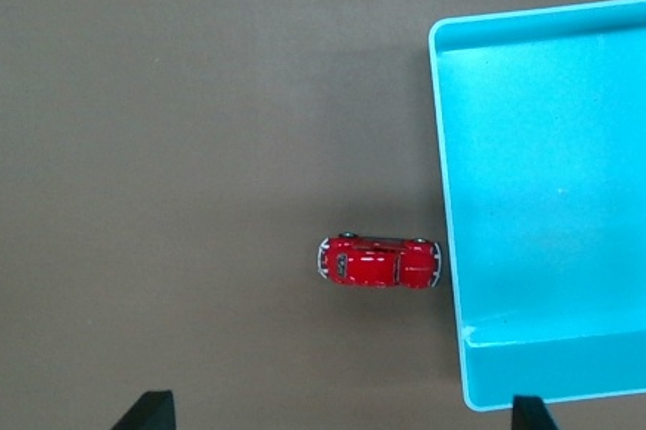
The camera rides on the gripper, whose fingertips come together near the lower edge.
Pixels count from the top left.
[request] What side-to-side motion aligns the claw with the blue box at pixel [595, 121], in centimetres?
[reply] right 21.0
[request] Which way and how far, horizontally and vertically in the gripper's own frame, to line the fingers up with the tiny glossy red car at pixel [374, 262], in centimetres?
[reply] right 0.3, down 3.7
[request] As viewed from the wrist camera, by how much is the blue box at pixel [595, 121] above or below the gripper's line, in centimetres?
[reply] up 9.1
